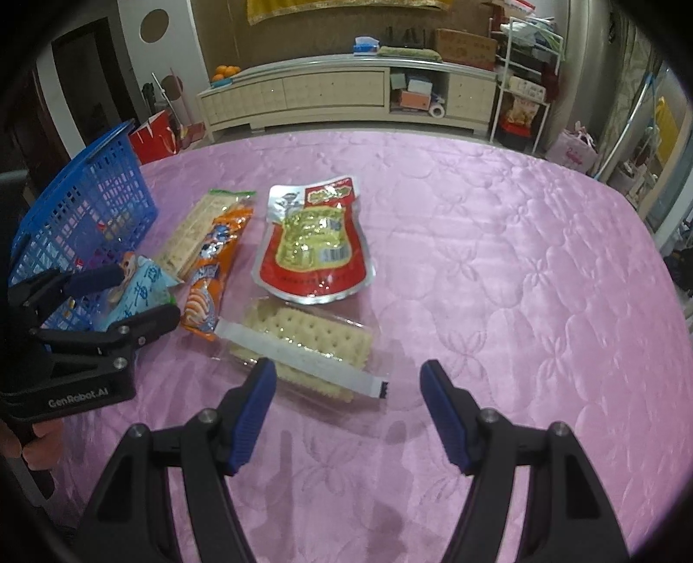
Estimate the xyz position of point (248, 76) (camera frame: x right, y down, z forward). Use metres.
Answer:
(-0.532, -1.171, 0.990)

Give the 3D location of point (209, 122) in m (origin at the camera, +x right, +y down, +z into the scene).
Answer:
(-0.854, -1.063, 1.221)

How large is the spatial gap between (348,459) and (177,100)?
2.257m

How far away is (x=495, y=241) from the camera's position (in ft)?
0.631

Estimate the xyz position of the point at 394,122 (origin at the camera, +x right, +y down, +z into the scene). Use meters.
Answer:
(0.261, -0.953, 1.232)

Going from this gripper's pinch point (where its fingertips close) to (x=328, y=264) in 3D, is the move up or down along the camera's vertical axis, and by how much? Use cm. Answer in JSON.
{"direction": "up", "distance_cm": 5.7}

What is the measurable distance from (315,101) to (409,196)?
1326mm

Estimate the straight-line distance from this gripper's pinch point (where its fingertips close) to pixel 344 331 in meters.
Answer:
0.023

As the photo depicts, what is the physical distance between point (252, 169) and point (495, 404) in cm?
32.5

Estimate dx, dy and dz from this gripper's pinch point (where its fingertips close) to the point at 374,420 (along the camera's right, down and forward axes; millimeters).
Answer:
(14, 31, 2)

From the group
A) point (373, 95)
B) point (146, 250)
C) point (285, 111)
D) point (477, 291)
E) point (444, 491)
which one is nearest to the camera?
point (444, 491)

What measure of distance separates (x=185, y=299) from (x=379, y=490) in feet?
0.618

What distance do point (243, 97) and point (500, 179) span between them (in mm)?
1495

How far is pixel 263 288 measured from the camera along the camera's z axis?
0.164m

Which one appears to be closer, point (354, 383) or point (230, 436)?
point (230, 436)

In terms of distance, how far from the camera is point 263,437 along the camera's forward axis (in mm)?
128

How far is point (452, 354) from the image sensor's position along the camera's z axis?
0.147 m

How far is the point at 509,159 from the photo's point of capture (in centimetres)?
26.8

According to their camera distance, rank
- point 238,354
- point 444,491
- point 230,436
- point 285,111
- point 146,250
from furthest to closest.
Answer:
1. point 285,111
2. point 146,250
3. point 238,354
4. point 444,491
5. point 230,436

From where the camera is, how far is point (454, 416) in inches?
2.89

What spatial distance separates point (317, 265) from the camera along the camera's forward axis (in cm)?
17.7

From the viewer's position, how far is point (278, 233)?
0.653 ft

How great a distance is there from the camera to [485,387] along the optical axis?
134 mm

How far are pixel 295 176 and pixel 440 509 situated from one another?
30.4 cm

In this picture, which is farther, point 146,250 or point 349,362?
point 146,250

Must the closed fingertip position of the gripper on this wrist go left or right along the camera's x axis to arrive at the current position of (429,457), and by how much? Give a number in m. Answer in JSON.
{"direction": "right", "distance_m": 0.042}
